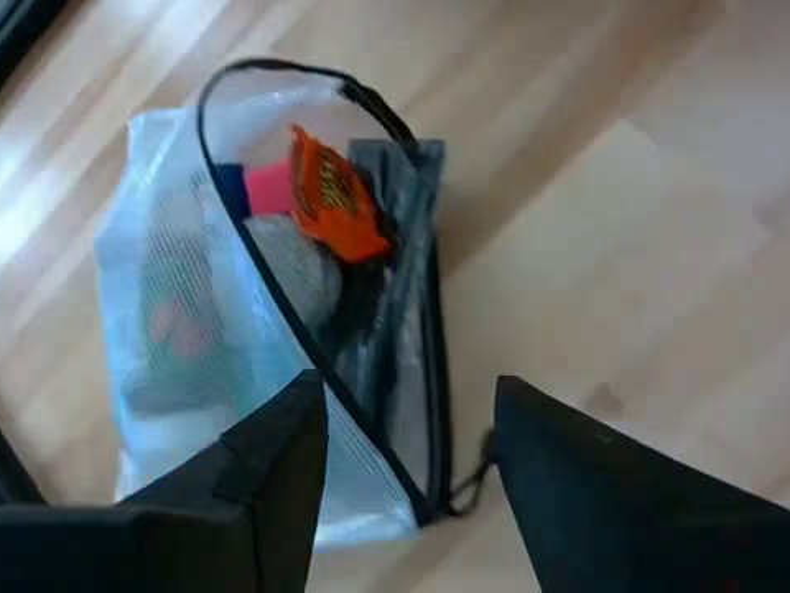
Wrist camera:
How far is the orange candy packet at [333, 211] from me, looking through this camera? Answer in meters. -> It's roughly 0.25 m from the lens.
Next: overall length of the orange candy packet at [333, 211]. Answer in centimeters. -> About 7 cm, I think.
